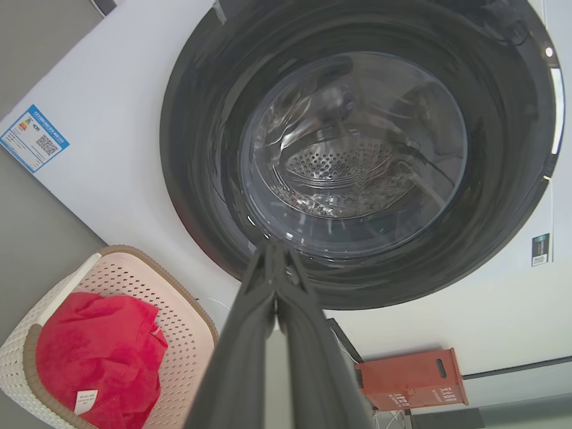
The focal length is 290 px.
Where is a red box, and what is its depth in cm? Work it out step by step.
Pixel: (415, 380)
Edge pixels: (407, 355), (414, 407)
Size in pixels = sqrt((414 - 407)^2 + (407 - 355)^2) = 52 px
Real size: about 21.5 cm
Distance from the camera = focal length * real size / size in pixels = 290 * 21.5 / 52 = 119.9 cm
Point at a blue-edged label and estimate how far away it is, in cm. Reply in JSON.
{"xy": [34, 142], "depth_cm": 40.2}
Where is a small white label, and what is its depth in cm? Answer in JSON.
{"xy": [87, 397], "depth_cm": 35.3}
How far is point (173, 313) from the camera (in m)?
0.49
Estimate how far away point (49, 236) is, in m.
0.45
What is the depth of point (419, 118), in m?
0.34
